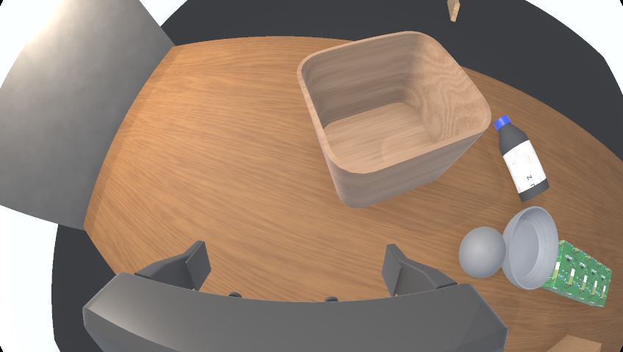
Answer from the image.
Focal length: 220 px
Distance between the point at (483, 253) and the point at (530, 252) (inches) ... 5.8
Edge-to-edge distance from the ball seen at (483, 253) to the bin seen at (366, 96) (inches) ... 3.4
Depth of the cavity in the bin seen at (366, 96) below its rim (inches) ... 5.5
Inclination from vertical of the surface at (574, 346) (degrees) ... 0
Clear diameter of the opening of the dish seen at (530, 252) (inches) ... 4.5
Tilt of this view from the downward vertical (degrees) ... 21
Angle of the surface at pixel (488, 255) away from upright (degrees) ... 69
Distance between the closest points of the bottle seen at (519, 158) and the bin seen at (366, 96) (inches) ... 4.2
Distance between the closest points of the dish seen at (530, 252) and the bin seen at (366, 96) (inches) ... 5.0
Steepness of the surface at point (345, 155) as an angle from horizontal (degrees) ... 0
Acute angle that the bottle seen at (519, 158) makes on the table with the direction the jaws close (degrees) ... 75
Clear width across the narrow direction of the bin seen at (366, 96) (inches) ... 5.4
